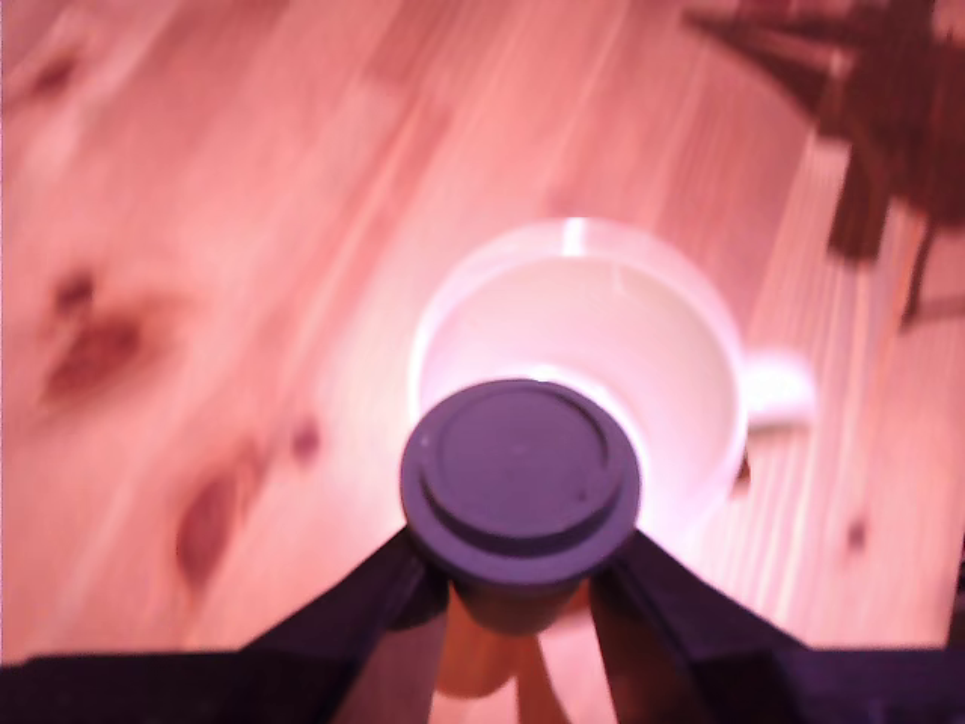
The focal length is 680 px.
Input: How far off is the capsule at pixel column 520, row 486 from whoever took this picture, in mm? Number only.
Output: 86
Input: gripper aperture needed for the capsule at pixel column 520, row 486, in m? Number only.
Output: 0.030
